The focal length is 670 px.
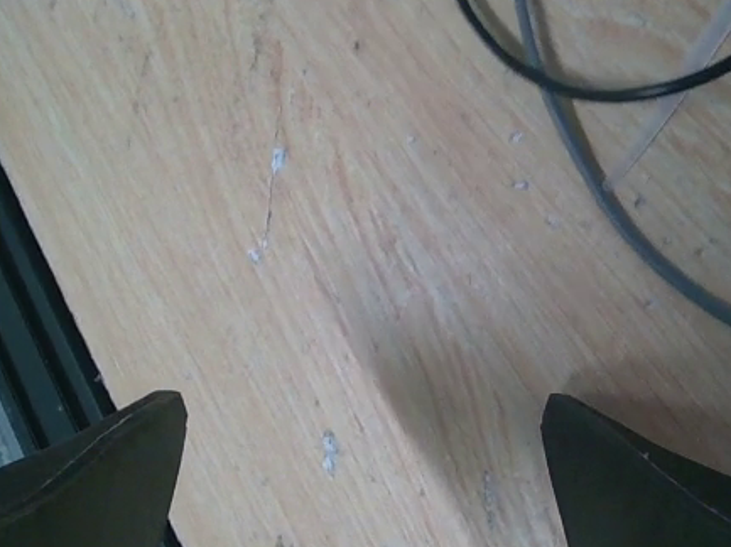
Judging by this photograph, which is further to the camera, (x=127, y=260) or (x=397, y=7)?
(x=127, y=260)

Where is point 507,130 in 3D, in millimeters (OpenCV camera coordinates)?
(33, -33, 158)

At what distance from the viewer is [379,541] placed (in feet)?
0.59

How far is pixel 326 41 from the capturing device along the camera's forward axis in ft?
0.61

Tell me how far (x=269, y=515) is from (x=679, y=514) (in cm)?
14.7

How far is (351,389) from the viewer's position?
0.601 ft

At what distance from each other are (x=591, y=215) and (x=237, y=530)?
14.6 cm

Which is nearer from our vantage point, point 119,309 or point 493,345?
point 493,345

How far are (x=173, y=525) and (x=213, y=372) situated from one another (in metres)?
0.06

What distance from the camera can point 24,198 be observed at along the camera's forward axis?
10.73 inches

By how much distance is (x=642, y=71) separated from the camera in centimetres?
14.1

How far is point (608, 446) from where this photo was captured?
107 mm

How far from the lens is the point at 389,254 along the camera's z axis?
0.18m

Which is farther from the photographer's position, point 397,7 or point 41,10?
point 41,10

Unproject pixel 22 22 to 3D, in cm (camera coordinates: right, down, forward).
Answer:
(-13.3, -9.7, 26.9)

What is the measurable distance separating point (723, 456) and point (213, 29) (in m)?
0.18

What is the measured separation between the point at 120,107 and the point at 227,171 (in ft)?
0.19

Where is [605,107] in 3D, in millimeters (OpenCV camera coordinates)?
(52, -36, 146)

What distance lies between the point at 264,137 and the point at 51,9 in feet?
0.39

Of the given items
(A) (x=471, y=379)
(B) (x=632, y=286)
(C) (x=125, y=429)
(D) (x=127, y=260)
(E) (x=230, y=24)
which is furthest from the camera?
(D) (x=127, y=260)

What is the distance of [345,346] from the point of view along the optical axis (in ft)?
0.60

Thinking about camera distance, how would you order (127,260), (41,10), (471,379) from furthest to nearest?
(41,10) > (127,260) > (471,379)

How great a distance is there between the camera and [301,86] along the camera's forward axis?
7.55 inches
